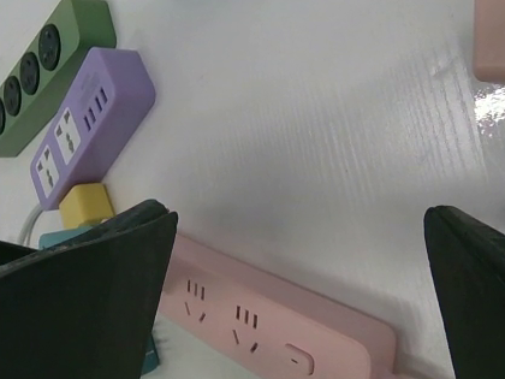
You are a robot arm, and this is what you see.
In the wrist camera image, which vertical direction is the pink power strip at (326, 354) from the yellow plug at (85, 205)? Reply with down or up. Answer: down
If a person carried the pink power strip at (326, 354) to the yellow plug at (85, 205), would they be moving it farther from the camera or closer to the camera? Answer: farther
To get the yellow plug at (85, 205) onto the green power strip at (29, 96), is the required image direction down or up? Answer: up
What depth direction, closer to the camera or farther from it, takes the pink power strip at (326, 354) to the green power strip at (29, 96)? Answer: farther
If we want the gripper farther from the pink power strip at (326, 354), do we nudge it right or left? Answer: left
